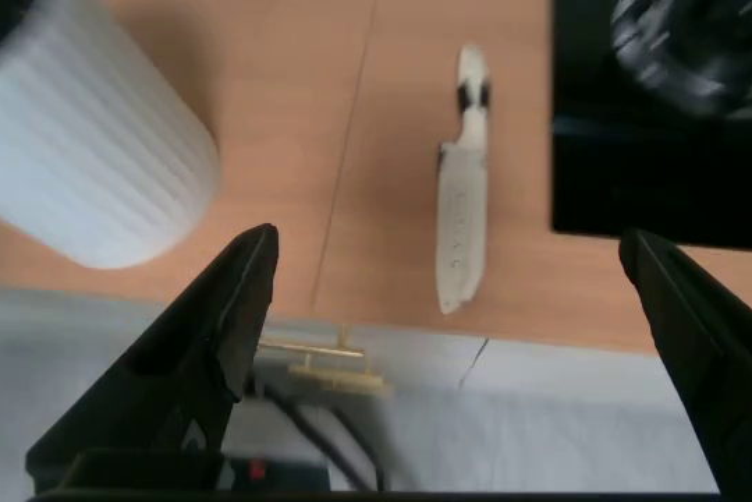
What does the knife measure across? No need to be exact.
around 4cm

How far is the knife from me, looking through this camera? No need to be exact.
around 39cm

